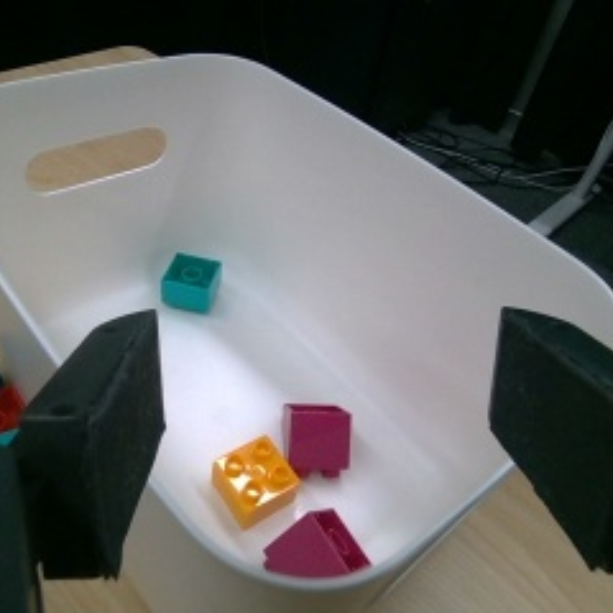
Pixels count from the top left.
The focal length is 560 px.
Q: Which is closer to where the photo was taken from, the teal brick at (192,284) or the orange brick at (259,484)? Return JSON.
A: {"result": "orange brick"}
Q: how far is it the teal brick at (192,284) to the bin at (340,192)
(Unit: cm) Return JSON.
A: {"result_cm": 11.2}
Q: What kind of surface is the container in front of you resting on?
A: A light wooden tabletop
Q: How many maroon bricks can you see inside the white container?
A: There are two maroon bricks inside it.
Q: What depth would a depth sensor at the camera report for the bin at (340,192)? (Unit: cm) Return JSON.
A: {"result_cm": 30.0}
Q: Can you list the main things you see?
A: White bin, toy bricks, gripper fingers, cables
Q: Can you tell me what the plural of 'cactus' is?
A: The plural of 'cactus' is 'cacti', though 'cactuses' is also accepted.
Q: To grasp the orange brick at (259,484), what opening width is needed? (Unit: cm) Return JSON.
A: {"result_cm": 3.7}
